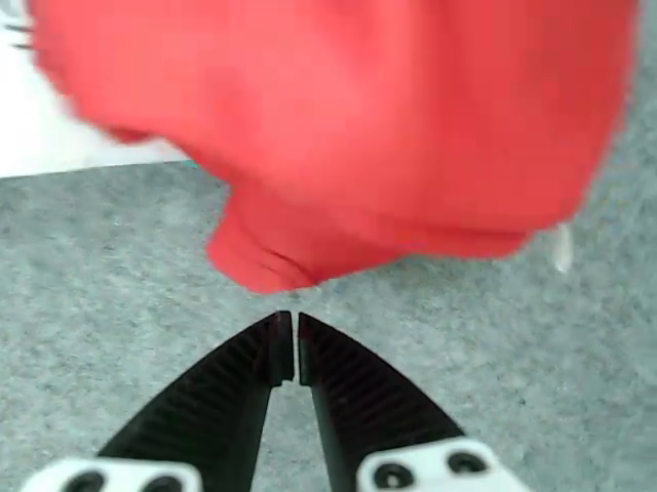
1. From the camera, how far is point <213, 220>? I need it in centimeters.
16.7cm
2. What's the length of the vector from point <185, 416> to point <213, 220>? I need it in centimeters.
8.9cm
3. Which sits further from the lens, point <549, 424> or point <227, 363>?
Point <549, 424>
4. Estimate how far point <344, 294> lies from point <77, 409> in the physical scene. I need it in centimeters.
12.4cm
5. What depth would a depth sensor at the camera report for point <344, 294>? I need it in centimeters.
17.8cm
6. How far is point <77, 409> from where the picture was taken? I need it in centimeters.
19.8cm
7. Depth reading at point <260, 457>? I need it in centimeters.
20.6cm
